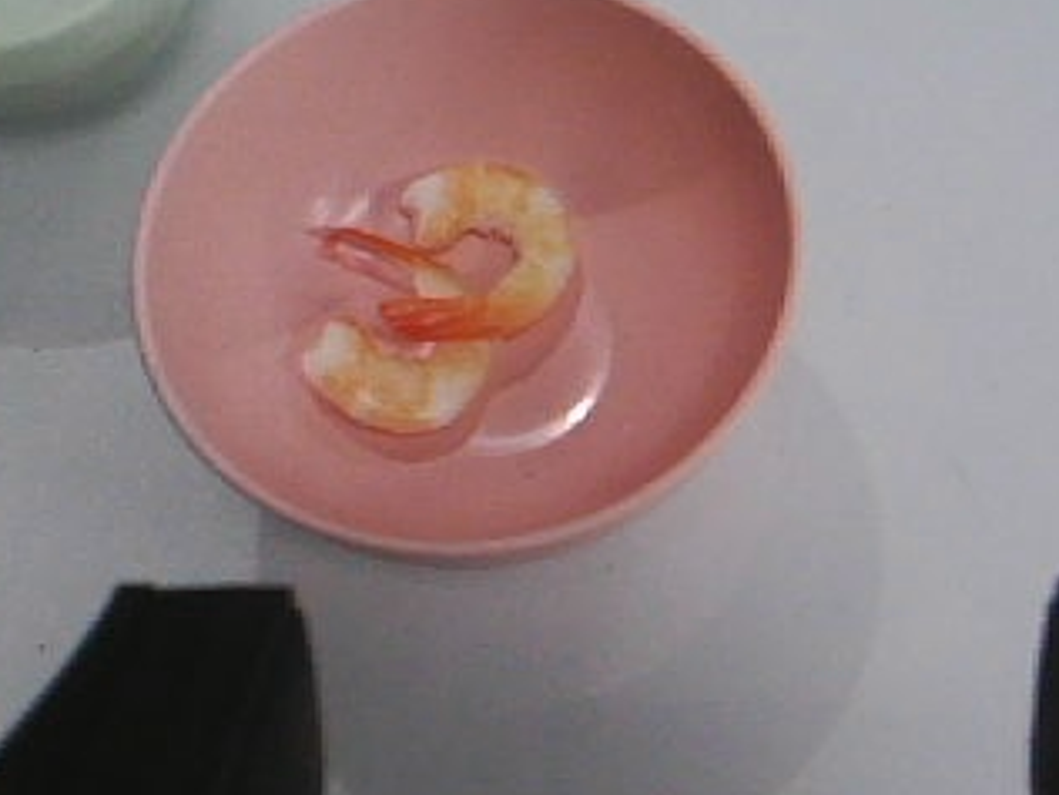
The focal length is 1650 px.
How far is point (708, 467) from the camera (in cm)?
36.7
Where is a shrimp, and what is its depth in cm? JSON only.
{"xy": [504, 202], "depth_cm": 37.9}
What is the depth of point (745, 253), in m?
0.346
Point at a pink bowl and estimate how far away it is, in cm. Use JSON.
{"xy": [557, 75], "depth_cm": 37.2}
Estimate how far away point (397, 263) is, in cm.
37.5
